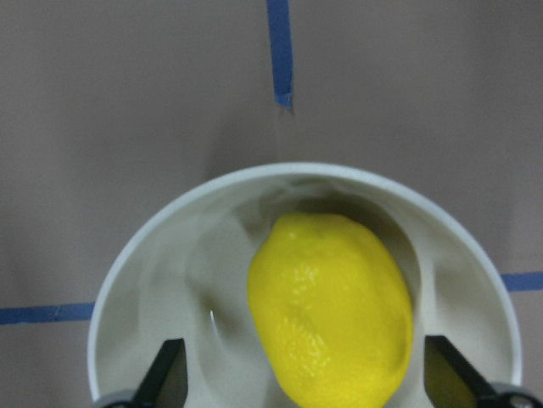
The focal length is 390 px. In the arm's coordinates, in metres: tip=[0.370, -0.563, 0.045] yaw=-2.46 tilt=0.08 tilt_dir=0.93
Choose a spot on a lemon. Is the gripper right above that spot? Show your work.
Lemon: pixel (331, 310)
Going straight down, the gripper lands at: (302, 346)
Offset right in the image ~ 0.012 m
Offset up in the image ~ 0.018 m
Image right, in the arm's axes = (cos(yaw), sin(yaw)) = (cos(-2.46), sin(-2.46)) = (-0.777, -0.630)
Image up, in the arm's axes = (-sin(yaw), cos(yaw)) = (0.630, -0.777)
Move = offset right * image right + offset up * image up = 0.012 * (-0.777, -0.630) + 0.018 * (0.630, -0.777) = (0.002, -0.022) m
Target = tip + move = (0.370, -0.563) + (0.002, -0.022) = (0.372, -0.585) m
Distance to move = sqrt(0.002**2 + (-0.022)**2) = 0.022 m
Lined up (within 0.02 m)? 0.022 >= 0.02, so no
